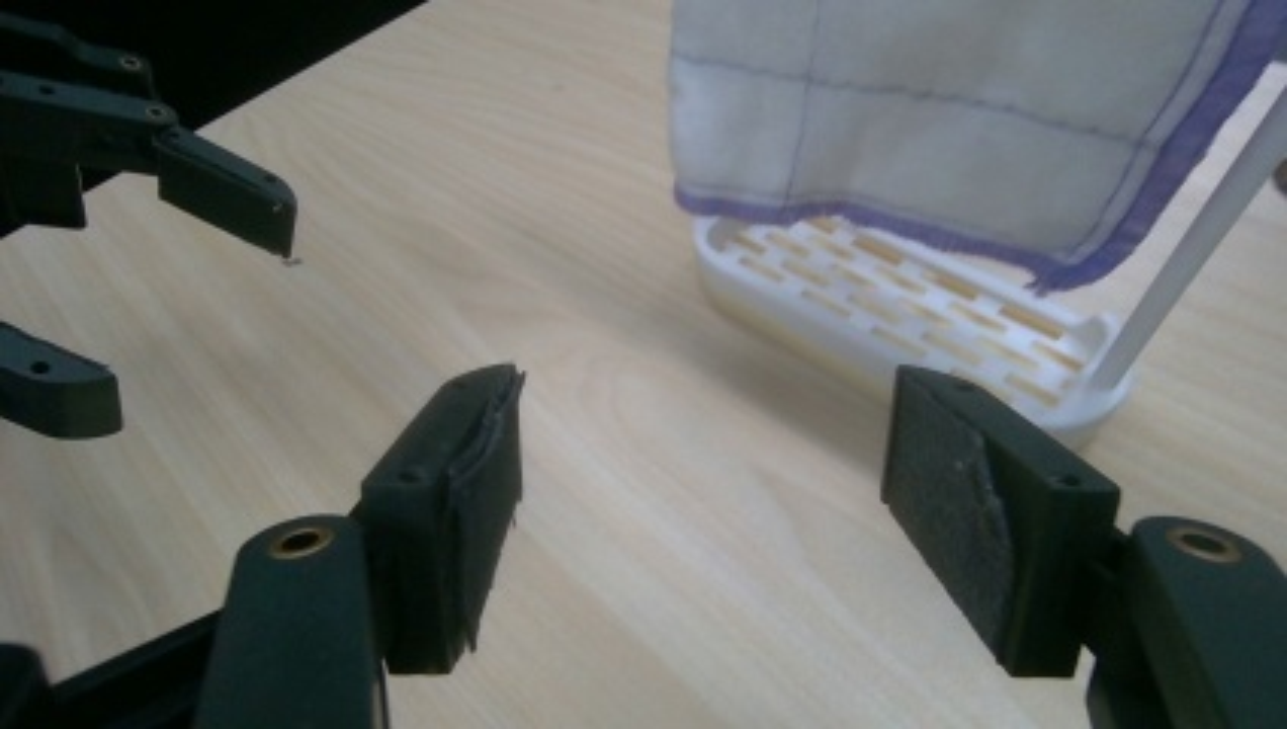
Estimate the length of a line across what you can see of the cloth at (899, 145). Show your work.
Actual size ≈ 12.8 cm
Edges: (672, 145), (1206, 145)
Size in pixels = 1206 - 672 = 534 px
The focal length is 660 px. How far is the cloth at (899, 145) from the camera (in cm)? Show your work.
Distance from the camera = focal length × actual size / size in pixels = 660 × 12.8 / 534 = 15.8 cm
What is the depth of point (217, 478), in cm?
26.5
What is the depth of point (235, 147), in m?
0.414
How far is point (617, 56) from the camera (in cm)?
41.3
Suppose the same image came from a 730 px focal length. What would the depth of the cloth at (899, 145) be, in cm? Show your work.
Distance from the camera = focal length × actual size / size in pixels = 730 × 12.8 / 534 = 17.5 cm
